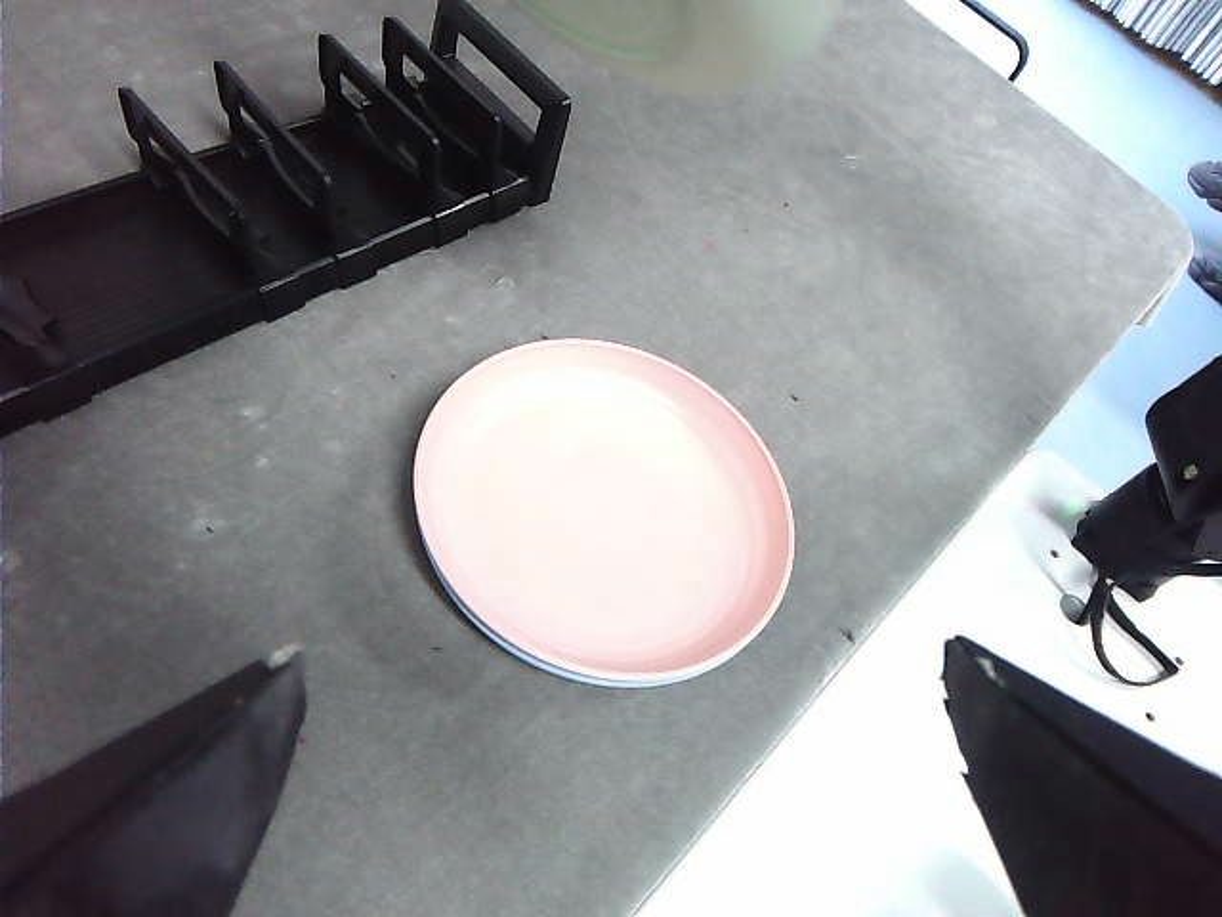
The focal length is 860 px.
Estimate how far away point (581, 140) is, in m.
0.64
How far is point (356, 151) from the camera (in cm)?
56.2
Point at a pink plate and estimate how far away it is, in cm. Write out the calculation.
Pixel: (604, 514)
Edges: (417, 511), (791, 511)
Apparent size = 791 − 417 = 374 px
Real size ≈ 20.2 cm
Depth = focal length × real size ÷ apparent size = 860 × 20.2 ÷ 374 = 46.4 cm
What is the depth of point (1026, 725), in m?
0.10
